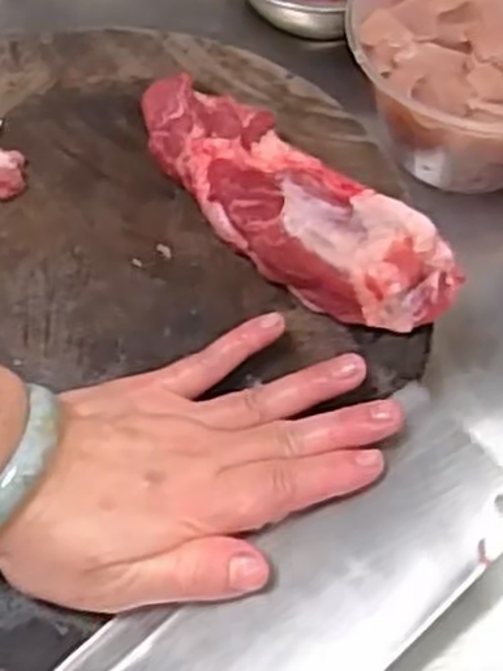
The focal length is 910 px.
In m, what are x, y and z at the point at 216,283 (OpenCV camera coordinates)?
(-0.016, -0.026, 0.437)

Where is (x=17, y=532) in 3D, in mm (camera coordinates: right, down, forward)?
(-82, 68, 345)

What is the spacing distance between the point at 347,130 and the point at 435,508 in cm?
20.3

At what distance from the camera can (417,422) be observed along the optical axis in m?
0.390

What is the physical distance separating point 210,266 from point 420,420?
4.93 inches

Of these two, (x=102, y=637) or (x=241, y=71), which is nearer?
(x=102, y=637)

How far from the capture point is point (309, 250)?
400mm

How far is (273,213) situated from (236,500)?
12.8 cm

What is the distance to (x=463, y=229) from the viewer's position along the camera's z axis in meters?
0.497

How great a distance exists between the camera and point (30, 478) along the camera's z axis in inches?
13.31

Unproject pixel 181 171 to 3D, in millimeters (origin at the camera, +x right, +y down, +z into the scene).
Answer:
(-34, -81, 447)

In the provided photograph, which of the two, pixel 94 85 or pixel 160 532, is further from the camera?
pixel 94 85

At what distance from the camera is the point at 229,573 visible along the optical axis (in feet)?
1.166

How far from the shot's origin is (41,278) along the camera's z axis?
1.449 ft

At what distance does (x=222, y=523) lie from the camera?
1.184ft

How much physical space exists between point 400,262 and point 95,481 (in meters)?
0.157

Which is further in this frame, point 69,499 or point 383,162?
point 383,162

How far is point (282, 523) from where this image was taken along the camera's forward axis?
1.232 feet

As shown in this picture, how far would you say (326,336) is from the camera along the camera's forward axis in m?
0.419

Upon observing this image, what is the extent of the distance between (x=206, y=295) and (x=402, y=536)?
0.468 ft

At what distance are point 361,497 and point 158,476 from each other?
82 mm
